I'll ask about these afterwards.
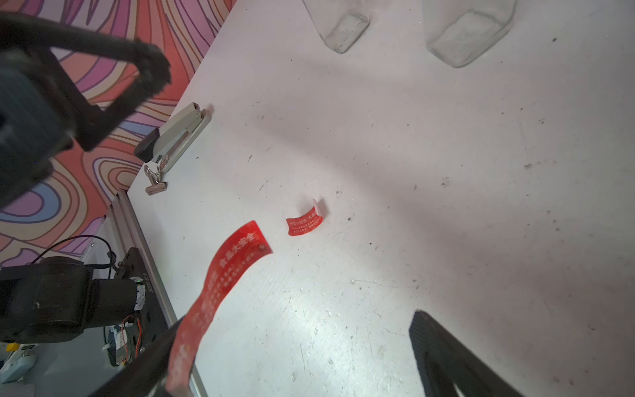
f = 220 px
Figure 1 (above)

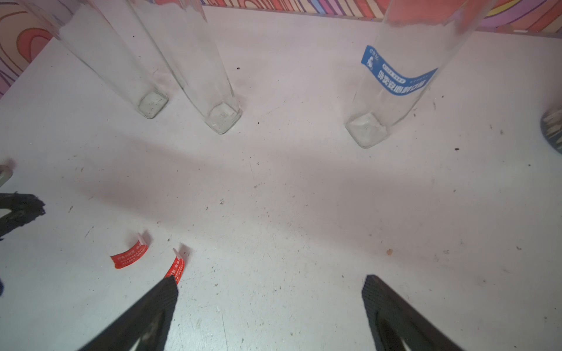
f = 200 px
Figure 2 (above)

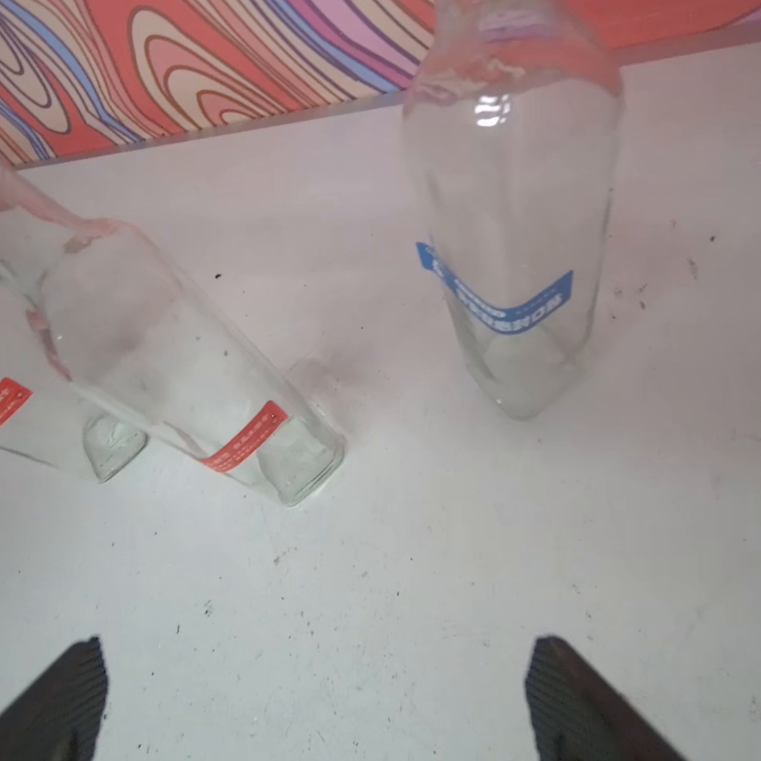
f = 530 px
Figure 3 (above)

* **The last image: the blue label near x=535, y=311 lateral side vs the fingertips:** right
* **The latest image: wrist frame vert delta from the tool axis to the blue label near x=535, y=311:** up 13 millimeters
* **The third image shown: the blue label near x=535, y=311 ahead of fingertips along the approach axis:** 135 millimeters
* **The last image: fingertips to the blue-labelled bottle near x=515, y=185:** 137 millimeters
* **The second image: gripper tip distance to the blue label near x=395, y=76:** 198 millimeters
